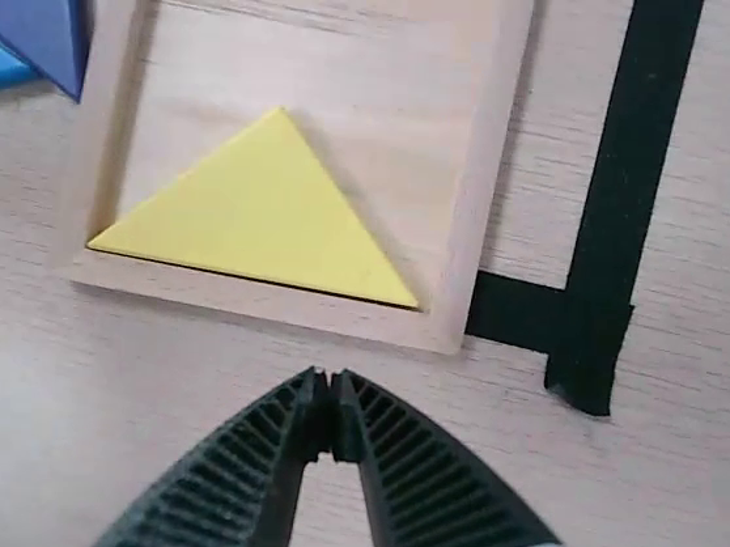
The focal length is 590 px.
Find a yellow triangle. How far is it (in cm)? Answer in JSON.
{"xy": [259, 212], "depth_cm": 16.6}
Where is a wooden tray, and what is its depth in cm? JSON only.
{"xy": [397, 88], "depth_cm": 17.1}
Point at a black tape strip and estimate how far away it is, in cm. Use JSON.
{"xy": [577, 323], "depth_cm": 17.1}
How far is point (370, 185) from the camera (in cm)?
17.2
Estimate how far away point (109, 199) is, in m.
0.18
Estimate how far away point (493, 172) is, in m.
0.17
